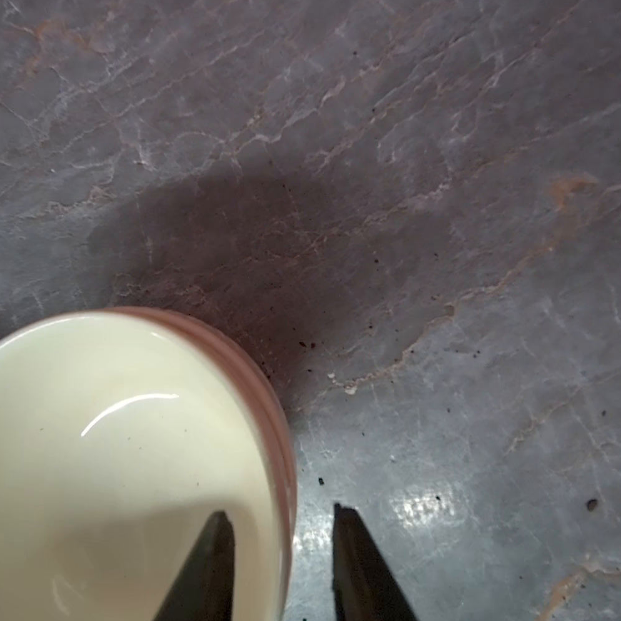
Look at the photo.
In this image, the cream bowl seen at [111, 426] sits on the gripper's left.
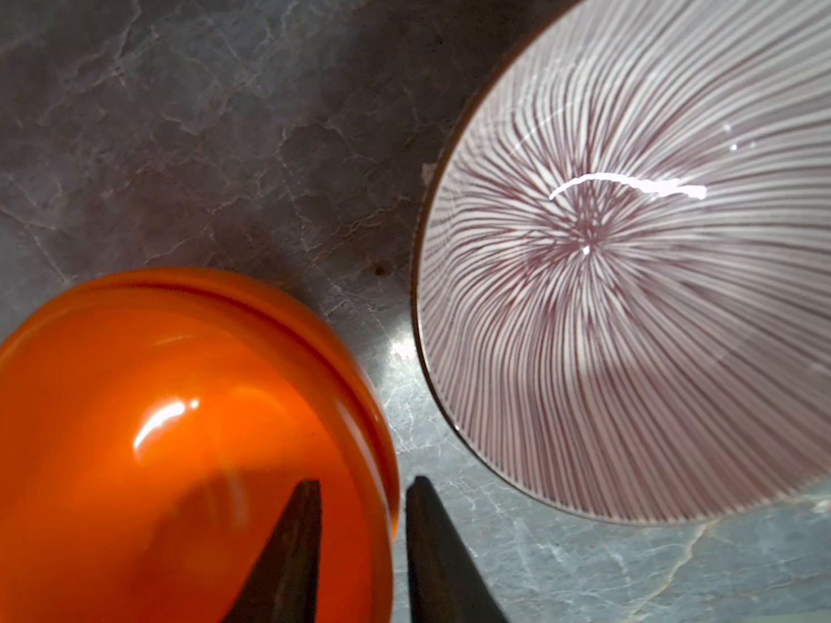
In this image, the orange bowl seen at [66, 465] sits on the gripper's left.
